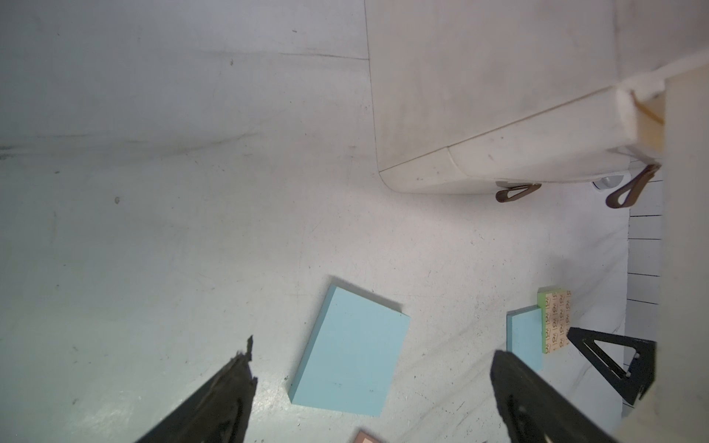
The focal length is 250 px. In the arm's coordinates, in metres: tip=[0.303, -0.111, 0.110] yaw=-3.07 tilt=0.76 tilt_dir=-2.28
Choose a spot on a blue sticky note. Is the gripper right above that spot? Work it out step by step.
Blue sticky note: at (353, 349)
Going straight down, the gripper lands at: (291, 304)
Gap right in the image ~ 0.044 m
Gap up in the image ~ -0.037 m
Image right, in the arm's axes = (cos(yaw), sin(yaw)) = (cos(-3.07), sin(-3.07)) = (-0.997, -0.072)
Image up, in the arm's axes = (-sin(yaw), cos(yaw)) = (0.072, -0.997)
Move = gap right * image right + gap up * image up = 0.044 * (-0.997, -0.072) + (-0.037) * (0.072, -0.997) = (-0.047, 0.034) m
Target = tip + move = (0.303, -0.111) + (-0.047, 0.034) = (0.256, -0.077) m
Length of the move = sqrt((-0.047)**2 + 0.034**2) = 0.058 m
Lined up (within 0.02 m)? 0.058 >= 0.02, so no
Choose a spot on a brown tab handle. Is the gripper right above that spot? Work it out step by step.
Brown tab handle: at (503, 197)
Going straight down, the gripper lands at: (291, 304)
Gap right in the image ~ 0.214 m
Gap up in the image ~ 0.082 m
Image right, in the arm's axes = (cos(yaw), sin(yaw)) = (cos(-3.07), sin(-3.07)) = (-0.997, -0.072)
Image up, in the arm's axes = (-sin(yaw), cos(yaw)) = (0.072, -0.997)
Move = gap right * image right + gap up * image up = 0.214 * (-0.997, -0.072) + 0.082 * (0.072, -0.997) = (-0.207, -0.097) m
Target = tip + move = (0.303, -0.111) + (-0.207, -0.097) = (0.096, -0.208) m
Length of the move = sqrt((-0.207)**2 + (-0.097)**2) = 0.229 m
Lined up (within 0.02 m)? 0.229 >= 0.02, so no
